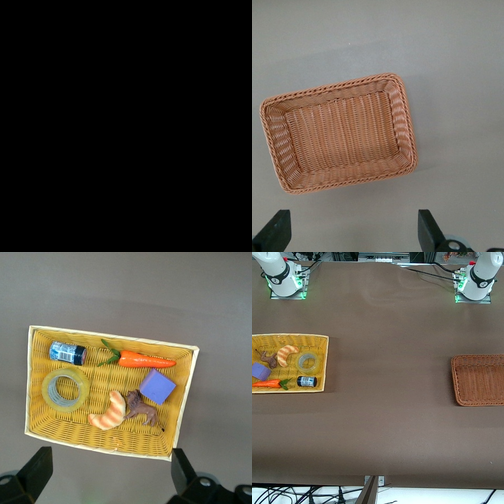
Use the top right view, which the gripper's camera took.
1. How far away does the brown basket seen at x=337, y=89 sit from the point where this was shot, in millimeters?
approx. 491 millimeters
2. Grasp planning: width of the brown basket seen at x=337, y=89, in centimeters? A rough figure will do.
approx. 24 centimeters
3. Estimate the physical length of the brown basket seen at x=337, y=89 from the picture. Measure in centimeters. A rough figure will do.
approx. 34 centimeters
